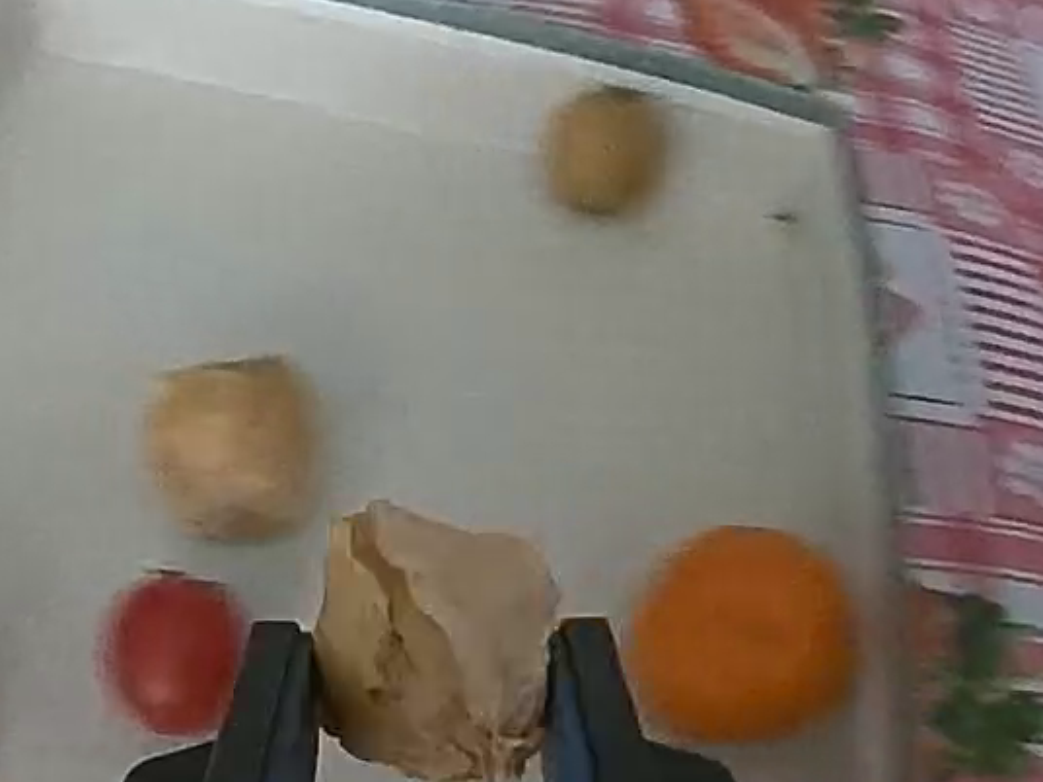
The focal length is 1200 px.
Input: Distance of the papery tan husk fruit from the lens? I need it in centimeters.
Output: 10.4 centimetres
Input: width check, the papery tan husk fruit vs 4.5 centimetres: is it wider
(yes/no)
Output: no
